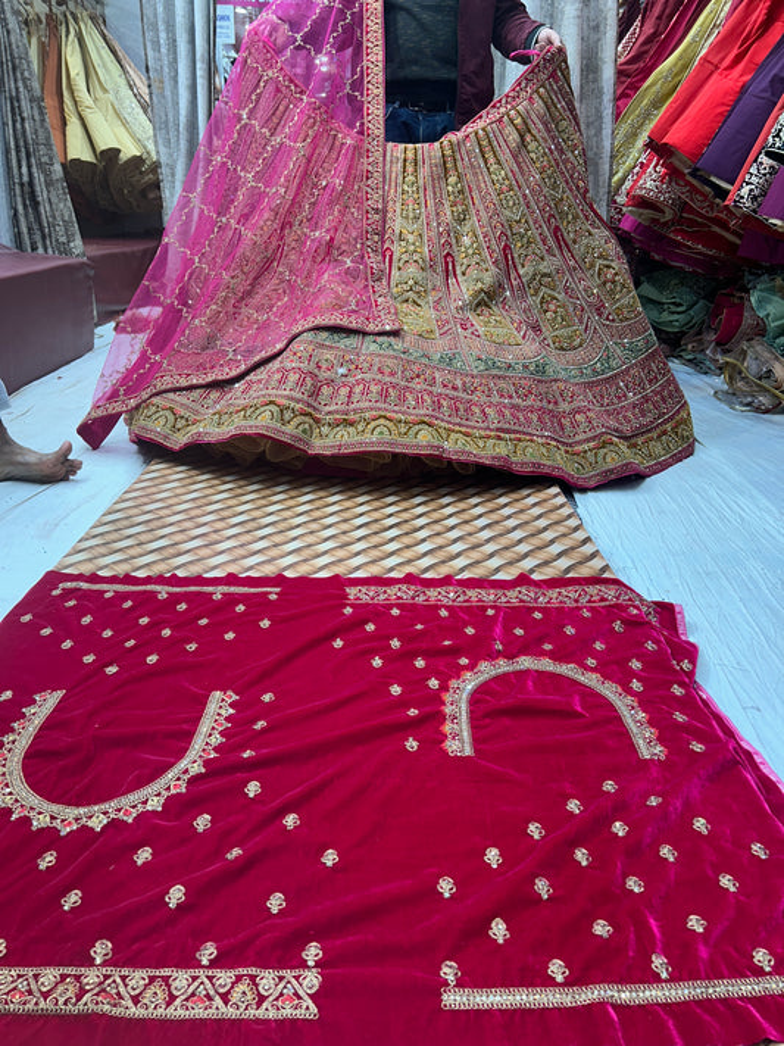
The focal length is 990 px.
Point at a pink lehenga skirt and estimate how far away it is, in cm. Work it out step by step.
Pixel: (468, 328)
Edge pixels: (137, 439), (618, 249)
Apparent span = sqrt((618 - 137)**2 + (439 - 249)**2) = 517 px
Actual span ~ 138.0 cm
Depth = focal length * actual span / apparent span = 990 * 138.0 / 517 = 264.3 cm
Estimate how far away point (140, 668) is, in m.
1.750
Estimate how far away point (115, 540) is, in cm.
214.8
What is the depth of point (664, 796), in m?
1.532
